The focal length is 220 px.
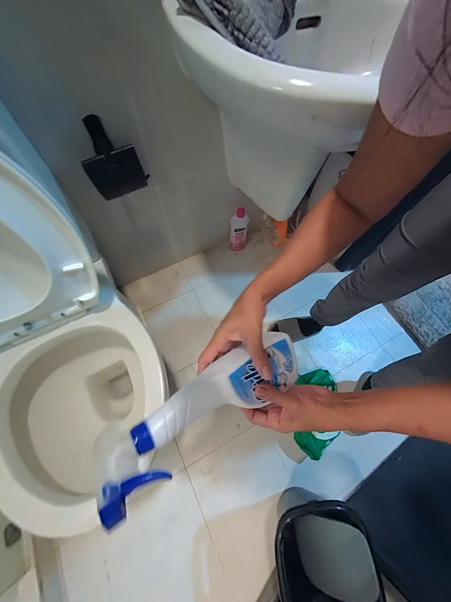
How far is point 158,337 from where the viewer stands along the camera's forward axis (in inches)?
34.44

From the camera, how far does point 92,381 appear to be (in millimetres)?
669

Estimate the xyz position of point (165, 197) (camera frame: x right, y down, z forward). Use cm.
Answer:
(-19.3, -32.9, 68.9)

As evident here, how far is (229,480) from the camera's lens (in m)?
0.718

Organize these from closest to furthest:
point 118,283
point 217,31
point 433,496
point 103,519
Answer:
point 103,519 < point 217,31 < point 433,496 < point 118,283

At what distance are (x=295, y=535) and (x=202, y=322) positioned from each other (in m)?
0.689

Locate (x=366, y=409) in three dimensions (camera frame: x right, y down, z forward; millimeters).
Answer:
(176, 135, 270)

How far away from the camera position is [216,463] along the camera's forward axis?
2.431 ft

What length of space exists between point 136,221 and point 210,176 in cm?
28.7

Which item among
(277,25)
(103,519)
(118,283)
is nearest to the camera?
(103,519)

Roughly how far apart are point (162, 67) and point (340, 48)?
0.416m

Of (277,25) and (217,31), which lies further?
(277,25)

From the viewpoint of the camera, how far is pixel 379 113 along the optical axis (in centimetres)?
21.0

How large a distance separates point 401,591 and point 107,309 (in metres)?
0.908

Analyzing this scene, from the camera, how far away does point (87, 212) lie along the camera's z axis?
0.633 metres

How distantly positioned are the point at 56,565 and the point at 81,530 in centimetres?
49.3

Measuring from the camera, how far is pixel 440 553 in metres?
0.502

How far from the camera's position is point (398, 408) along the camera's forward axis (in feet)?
0.850

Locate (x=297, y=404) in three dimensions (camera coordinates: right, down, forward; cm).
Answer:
(9.4, 13.3, 27.9)

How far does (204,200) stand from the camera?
0.790 meters

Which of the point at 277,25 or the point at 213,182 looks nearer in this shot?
the point at 277,25

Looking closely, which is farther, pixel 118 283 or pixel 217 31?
pixel 118 283

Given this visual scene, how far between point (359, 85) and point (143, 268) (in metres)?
0.905
